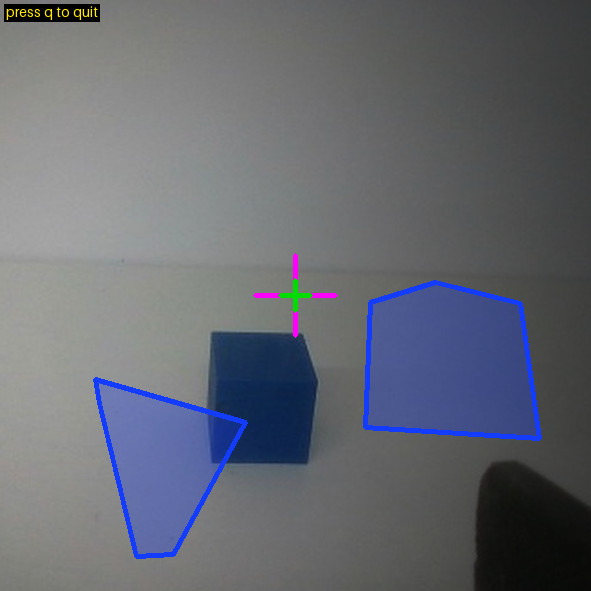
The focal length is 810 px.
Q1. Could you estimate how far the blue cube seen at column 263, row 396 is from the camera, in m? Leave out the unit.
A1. 0.390

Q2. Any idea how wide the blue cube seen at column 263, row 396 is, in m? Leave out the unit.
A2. 0.051

